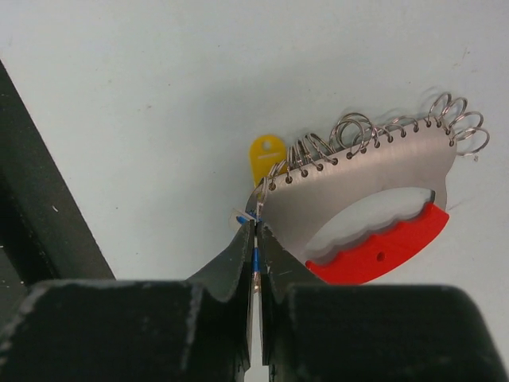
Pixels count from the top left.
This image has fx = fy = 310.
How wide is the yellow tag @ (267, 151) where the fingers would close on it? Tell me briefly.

Measured across, the yellow tag @ (267, 151) comes to 1.7 centimeters.

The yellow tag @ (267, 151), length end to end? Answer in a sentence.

In real life, the yellow tag @ (267, 151) is about 2.4 centimeters long.

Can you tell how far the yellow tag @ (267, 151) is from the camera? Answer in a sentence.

By my estimate, the yellow tag @ (267, 151) is 18.4 centimeters from the camera.

